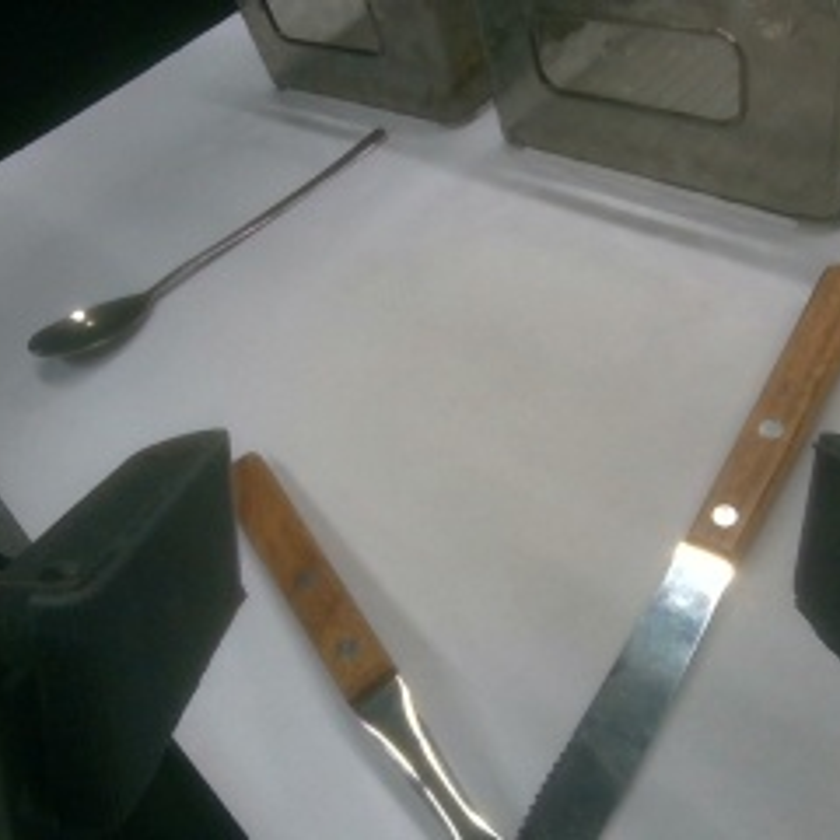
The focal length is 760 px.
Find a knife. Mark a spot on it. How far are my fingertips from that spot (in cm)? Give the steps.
Where the fingertips would meet: at (506, 479), depth ≈ 11.2 cm
Knife: at (575, 806), depth ≈ 15.8 cm
Ahead = object depth − fingertip depth = 15.8 − 11.2 = 4.6 cm
Right of the fingertips ≈ 1.8 cm
Down from the fingertips ≈ 7.2 cm
Total distance = √(ahead² + right² + down²) = √(4.6² + 1.8² + 7.2²) = 8.7 cm
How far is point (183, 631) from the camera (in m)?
0.081
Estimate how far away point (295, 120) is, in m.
0.396
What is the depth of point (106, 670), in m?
0.065
